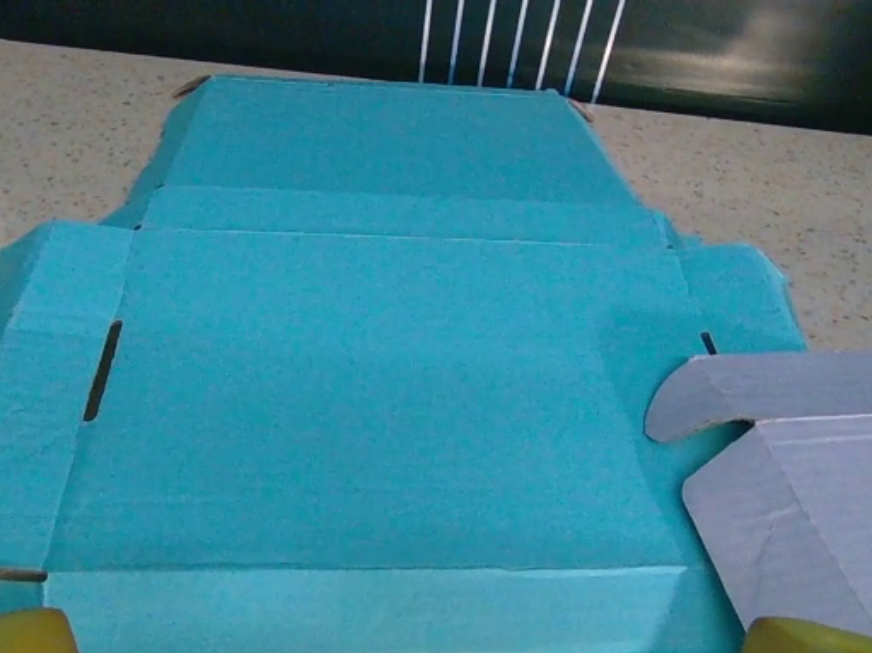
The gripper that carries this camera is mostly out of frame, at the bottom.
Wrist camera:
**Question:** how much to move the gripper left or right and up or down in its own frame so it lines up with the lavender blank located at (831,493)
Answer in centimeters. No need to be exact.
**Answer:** right: 11cm, down: 3cm

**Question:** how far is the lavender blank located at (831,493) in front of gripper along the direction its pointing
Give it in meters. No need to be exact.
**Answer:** 0.08m

